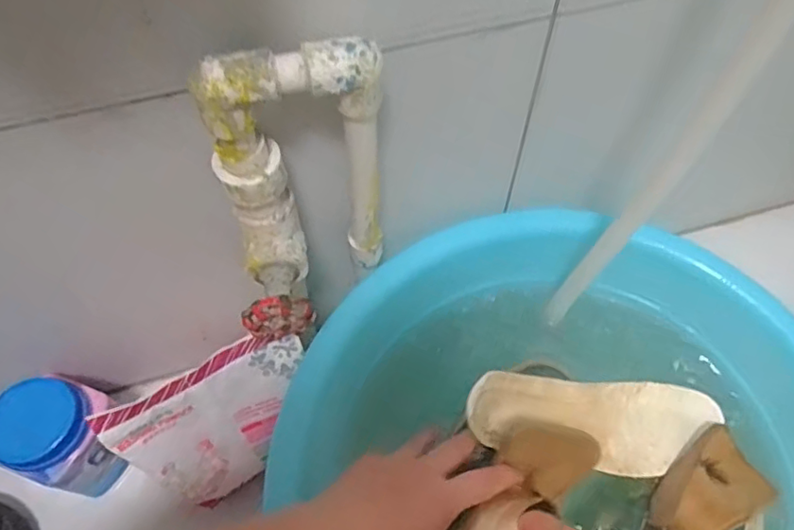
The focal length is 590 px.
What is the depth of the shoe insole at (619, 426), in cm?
49.9
